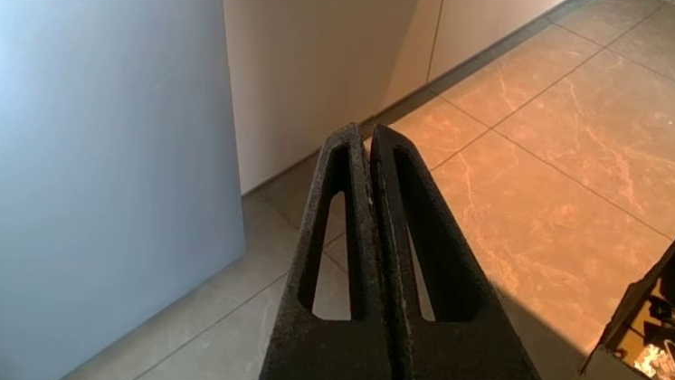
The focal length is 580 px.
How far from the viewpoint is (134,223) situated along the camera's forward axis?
2.930ft

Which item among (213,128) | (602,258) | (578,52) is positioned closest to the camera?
(213,128)

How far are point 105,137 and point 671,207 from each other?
1204mm

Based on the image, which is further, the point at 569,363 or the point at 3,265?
the point at 569,363

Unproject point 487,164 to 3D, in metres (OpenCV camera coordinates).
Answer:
(0.352, -0.064, 1.405)

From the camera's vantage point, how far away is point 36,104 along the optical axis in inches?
26.19

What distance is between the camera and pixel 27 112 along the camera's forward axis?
66.2 cm

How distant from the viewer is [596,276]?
120.4 centimetres

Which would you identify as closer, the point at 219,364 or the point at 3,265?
the point at 3,265

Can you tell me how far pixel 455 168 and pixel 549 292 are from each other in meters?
0.360

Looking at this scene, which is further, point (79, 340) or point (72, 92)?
point (79, 340)

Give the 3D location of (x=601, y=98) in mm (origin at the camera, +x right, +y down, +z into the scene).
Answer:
(703, -249, 1579)

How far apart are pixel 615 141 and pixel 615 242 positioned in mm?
327

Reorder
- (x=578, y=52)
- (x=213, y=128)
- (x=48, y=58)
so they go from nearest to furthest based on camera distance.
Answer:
(x=48, y=58) → (x=213, y=128) → (x=578, y=52)

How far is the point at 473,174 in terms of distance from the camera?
4.529ft

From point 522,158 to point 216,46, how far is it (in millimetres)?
873

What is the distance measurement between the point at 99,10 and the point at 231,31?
265 millimetres

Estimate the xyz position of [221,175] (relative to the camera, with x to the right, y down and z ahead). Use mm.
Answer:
(-197, -27, 973)

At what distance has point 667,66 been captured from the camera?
1.683 metres

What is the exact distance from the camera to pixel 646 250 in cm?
125.3

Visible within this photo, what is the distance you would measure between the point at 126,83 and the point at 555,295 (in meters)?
0.890

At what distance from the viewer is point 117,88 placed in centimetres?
73.0

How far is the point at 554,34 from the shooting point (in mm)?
1768
